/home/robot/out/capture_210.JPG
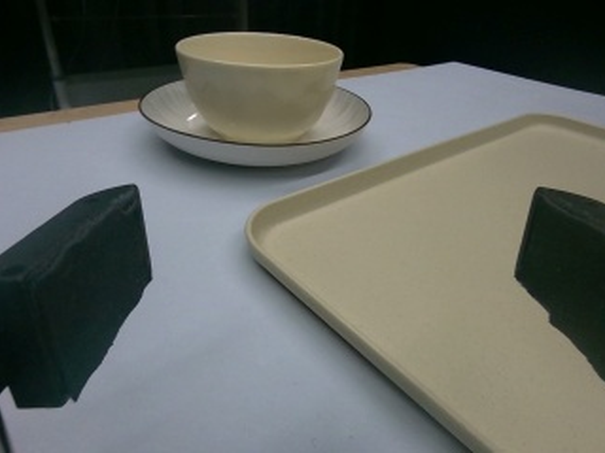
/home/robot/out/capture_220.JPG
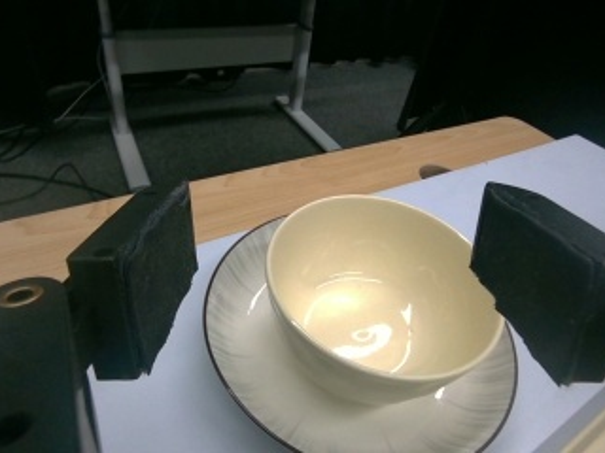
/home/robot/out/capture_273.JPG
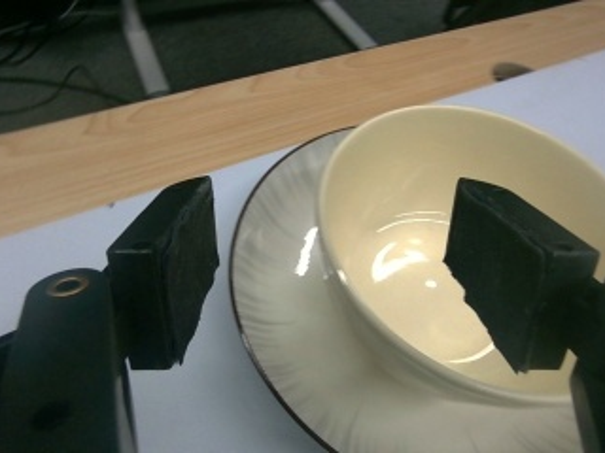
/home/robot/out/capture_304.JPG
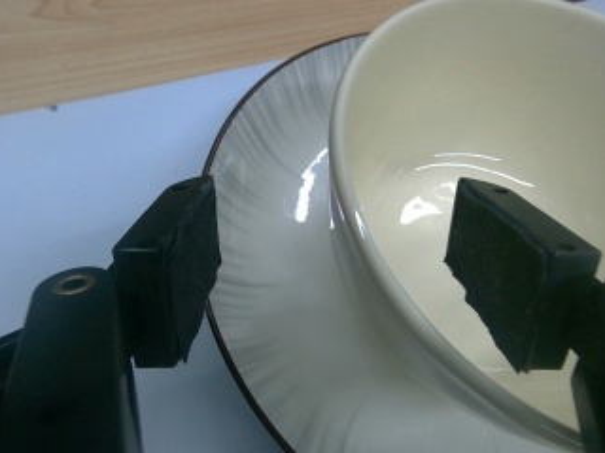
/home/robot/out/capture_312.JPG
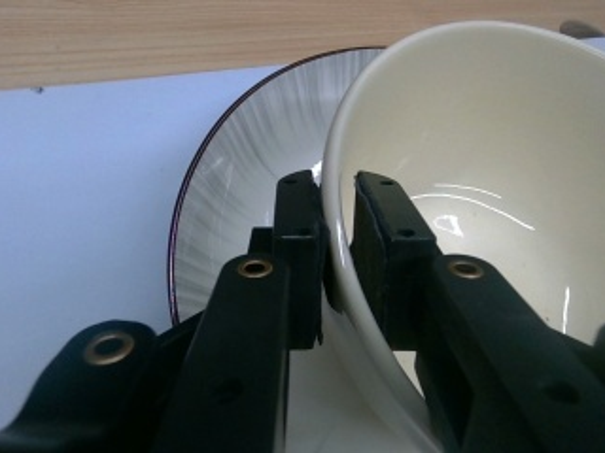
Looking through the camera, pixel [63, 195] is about 14 cm away.
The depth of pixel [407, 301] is 8 cm.
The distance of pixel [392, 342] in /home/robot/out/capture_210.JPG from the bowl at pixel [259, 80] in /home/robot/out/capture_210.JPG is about 18 cm.
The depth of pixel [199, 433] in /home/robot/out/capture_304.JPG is 12 cm.
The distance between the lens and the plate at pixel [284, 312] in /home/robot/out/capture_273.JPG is 18 cm.
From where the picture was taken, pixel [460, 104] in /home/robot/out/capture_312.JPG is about 12 cm away.
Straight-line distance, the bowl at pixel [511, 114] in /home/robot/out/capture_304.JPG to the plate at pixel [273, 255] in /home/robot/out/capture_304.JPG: 10 cm.
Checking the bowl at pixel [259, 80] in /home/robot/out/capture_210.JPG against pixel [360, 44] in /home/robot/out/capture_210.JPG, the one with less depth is the bowl at pixel [259, 80] in /home/robot/out/capture_210.JPG.
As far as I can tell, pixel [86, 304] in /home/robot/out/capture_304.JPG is 7 cm from the camera.
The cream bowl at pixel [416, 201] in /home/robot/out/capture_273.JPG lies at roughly 20 cm from the camera.
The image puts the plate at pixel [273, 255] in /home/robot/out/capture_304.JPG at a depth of 14 cm.
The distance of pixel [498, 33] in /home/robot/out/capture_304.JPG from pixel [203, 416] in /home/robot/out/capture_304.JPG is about 15 cm.
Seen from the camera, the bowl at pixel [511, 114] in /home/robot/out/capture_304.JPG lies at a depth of 14 cm.
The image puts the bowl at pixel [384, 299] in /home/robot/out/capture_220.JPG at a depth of 27 cm.
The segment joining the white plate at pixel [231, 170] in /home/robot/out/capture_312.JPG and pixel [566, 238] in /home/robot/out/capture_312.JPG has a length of 11 cm.
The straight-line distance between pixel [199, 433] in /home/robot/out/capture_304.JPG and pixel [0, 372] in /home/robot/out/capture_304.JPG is 7 cm.
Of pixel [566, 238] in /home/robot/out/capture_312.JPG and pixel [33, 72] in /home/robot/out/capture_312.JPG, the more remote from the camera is pixel [33, 72] in /home/robot/out/capture_312.JPG.
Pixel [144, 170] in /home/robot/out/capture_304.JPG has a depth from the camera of 16 cm.
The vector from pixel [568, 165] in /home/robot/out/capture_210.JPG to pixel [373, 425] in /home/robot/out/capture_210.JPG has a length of 30 cm.
